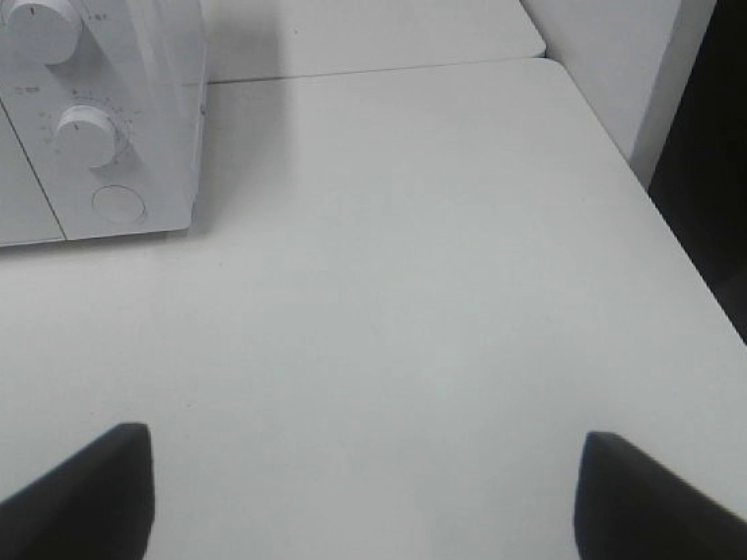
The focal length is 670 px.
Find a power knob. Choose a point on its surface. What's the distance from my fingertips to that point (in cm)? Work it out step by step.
Where the fingertips would meet: pixel (372, 473), depth ≈ 12.0 cm
Power knob: pixel (88, 138), depth ≈ 42.8 cm
Ahead = object depth - fingertip depth = 42.8 - 12.0 = 30.8 cm
Right of the fingertips ≈ -17.8 cm
Down from the fingertips ≈ -13.2 cm
Distance = sqrt(ahead^2 + right^2 + down^2) = sqrt(30.8^2 + (-17.8)^2 + (-13.2)^2) = 37.9 cm
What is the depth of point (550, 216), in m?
0.522
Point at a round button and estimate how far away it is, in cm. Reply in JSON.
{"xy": [45, 27], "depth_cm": 37.7}
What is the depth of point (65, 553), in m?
0.084
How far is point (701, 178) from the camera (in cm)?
59.1
